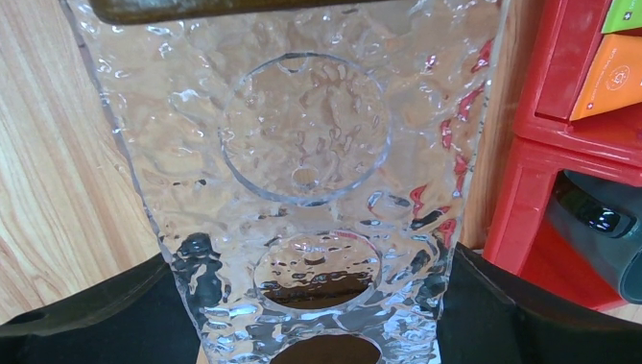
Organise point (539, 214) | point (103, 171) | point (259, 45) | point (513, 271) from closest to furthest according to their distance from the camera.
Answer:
point (259, 45)
point (103, 171)
point (539, 214)
point (513, 271)

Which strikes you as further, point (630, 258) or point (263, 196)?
point (630, 258)

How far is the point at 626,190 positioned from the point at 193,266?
0.818 feet

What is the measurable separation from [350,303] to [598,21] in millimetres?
196

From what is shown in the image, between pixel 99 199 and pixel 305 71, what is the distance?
0.211m

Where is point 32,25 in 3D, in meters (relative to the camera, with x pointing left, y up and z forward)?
(0.129, 0.070, 0.182)

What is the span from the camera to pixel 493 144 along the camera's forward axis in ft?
0.930

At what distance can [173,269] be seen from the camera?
0.091 m

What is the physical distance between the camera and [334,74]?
0.217ft

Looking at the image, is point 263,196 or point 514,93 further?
point 514,93

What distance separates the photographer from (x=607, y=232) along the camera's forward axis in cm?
23.5

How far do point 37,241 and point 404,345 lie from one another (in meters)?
0.227

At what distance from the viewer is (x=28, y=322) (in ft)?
0.229

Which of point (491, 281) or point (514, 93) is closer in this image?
point (491, 281)

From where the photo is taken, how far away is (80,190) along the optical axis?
0.228 meters

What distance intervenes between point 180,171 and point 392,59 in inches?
1.64

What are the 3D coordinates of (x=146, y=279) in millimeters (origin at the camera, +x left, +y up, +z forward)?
(41, -23, 95)

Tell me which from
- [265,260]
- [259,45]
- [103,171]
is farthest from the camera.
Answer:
[103,171]

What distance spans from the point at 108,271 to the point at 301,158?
0.236m

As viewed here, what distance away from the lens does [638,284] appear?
10.76 inches

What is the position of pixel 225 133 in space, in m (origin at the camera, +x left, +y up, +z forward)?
(0.016, 0.008, 0.070)

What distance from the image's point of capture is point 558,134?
23.2 centimetres

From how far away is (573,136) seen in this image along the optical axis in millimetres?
228
